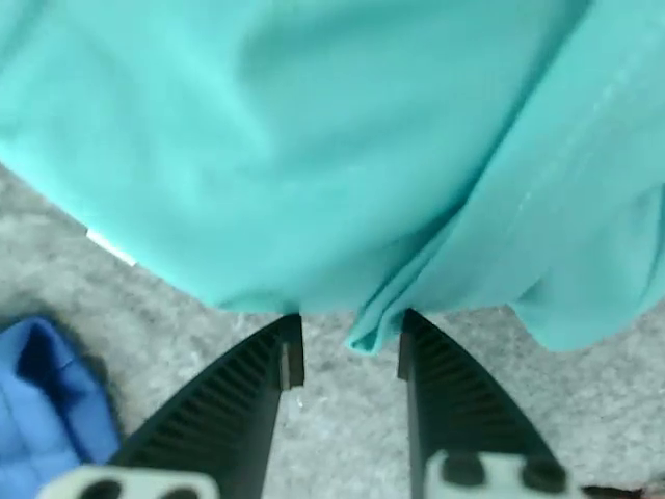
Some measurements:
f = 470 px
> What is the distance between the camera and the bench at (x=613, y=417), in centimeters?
18.4 cm
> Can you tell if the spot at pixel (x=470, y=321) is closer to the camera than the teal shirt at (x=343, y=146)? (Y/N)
N
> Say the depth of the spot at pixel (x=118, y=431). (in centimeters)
16.3 cm
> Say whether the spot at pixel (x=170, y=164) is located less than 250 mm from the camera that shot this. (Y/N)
Y
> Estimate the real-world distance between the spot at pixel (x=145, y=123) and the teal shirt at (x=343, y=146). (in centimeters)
4.6 cm
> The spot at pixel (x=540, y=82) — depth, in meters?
0.112 m
